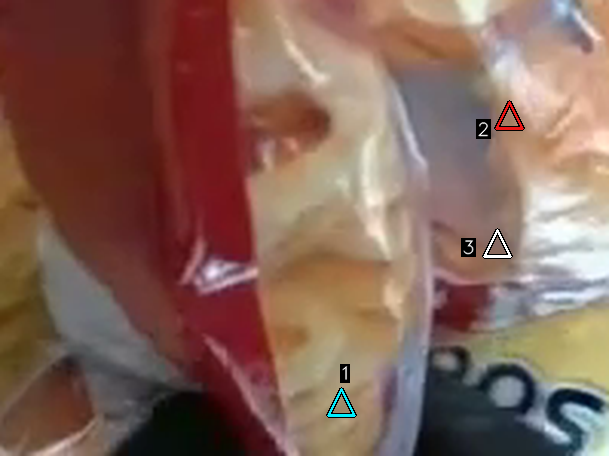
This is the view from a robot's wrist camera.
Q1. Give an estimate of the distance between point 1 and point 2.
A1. About 3cm

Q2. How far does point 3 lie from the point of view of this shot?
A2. About 9cm

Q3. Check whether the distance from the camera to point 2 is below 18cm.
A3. Yes

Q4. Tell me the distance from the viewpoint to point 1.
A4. About 9cm

